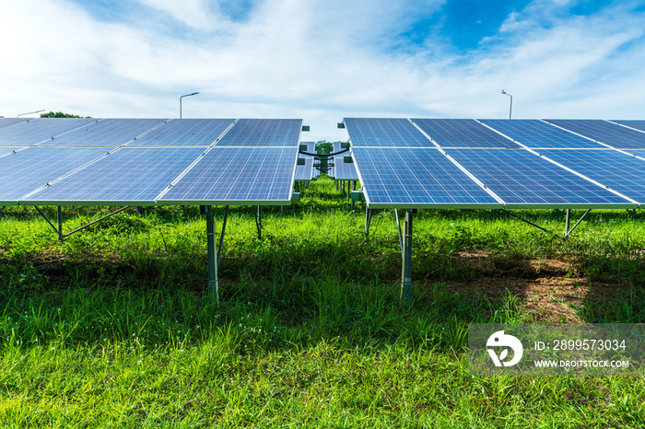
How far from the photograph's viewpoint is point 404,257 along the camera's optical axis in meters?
5.27

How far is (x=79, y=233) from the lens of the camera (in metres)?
8.98

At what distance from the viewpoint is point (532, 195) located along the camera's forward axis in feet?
16.5

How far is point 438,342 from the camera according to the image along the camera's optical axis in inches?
170

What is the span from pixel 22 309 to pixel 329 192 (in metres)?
15.5

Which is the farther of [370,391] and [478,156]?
[478,156]

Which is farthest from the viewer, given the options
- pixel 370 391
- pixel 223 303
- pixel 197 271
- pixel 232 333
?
pixel 197 271

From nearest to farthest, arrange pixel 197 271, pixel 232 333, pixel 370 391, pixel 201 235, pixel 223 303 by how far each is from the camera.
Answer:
pixel 370 391, pixel 232 333, pixel 223 303, pixel 197 271, pixel 201 235

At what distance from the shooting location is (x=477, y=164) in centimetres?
642

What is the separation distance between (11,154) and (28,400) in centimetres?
640

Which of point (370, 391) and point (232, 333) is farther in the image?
point (232, 333)

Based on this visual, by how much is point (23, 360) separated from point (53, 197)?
223cm

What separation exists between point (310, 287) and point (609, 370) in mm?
3911

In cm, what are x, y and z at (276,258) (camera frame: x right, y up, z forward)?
(-93, -90, 706)

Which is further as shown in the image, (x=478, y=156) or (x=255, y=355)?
(x=478, y=156)

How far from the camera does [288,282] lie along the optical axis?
6.10 meters

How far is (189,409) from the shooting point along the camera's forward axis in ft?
11.0

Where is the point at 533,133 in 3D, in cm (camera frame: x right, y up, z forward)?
(536, 204, 875)

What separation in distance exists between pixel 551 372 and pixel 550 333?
759 millimetres

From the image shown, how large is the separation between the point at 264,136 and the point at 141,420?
21.5 ft

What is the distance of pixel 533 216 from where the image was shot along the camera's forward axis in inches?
456

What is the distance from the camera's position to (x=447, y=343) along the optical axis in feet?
14.2

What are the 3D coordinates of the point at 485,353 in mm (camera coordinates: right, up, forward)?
(1948, -1672, 4133)
